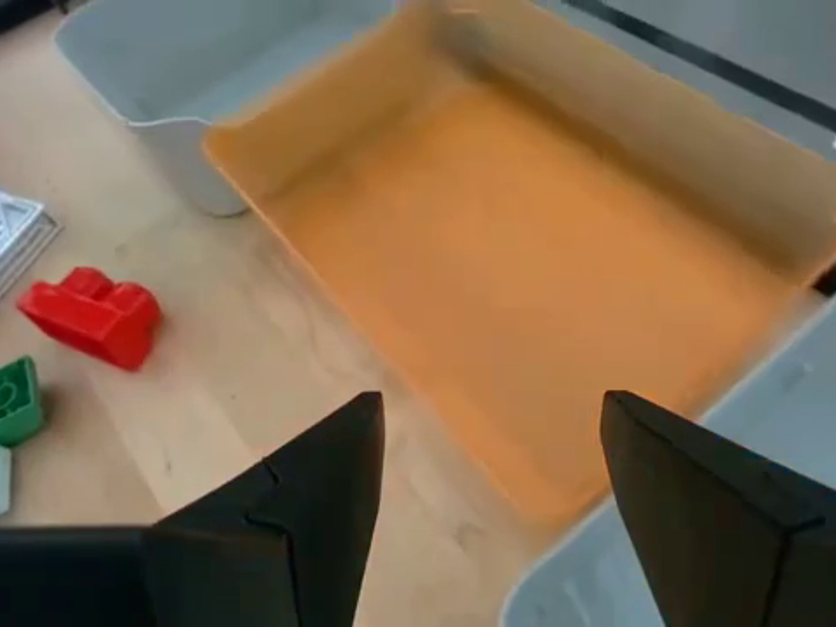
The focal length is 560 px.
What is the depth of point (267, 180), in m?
0.314
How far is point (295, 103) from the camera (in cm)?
30.2
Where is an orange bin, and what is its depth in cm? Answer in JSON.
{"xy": [568, 235], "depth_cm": 29.9}
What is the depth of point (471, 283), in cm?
29.3
